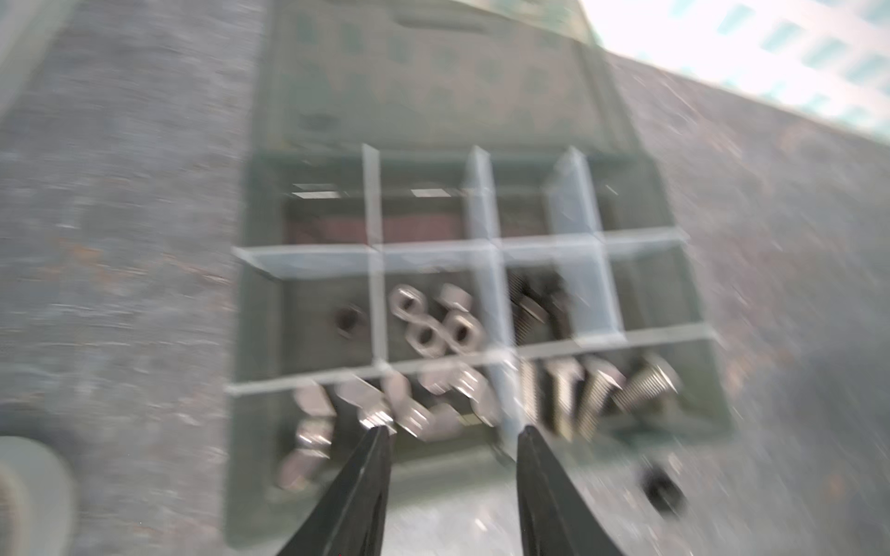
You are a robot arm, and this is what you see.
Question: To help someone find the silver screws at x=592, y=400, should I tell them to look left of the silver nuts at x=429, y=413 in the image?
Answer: No.

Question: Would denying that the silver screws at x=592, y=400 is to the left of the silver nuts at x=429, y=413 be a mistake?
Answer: No.

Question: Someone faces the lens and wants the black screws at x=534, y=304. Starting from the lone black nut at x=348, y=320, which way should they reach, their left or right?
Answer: Left.

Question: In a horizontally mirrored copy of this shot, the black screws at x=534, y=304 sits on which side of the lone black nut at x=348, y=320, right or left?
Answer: Left.

